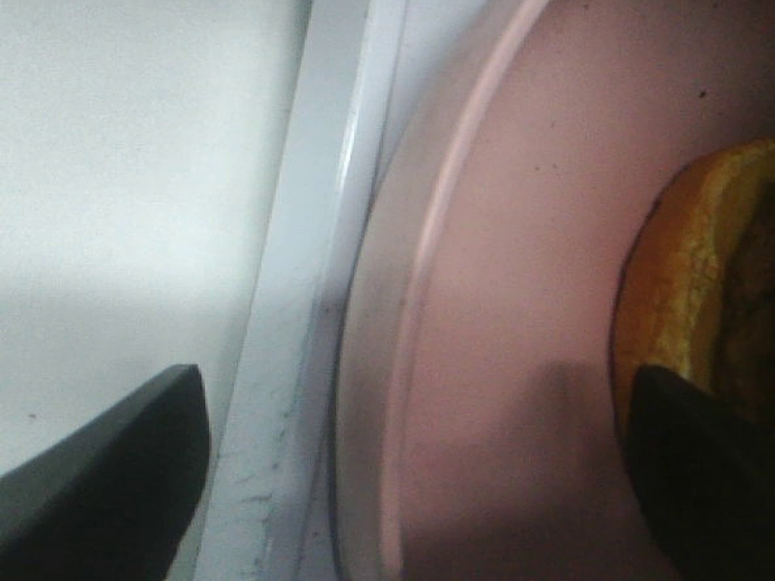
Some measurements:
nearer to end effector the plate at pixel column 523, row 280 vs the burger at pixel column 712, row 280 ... The plate
